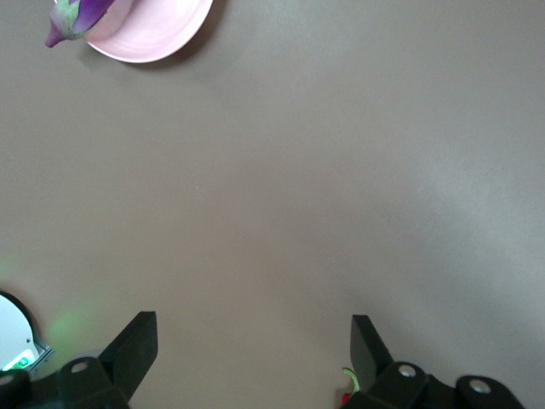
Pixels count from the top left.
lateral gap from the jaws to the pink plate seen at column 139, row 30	5.6 inches to the left.
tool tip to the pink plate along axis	8.9 inches.
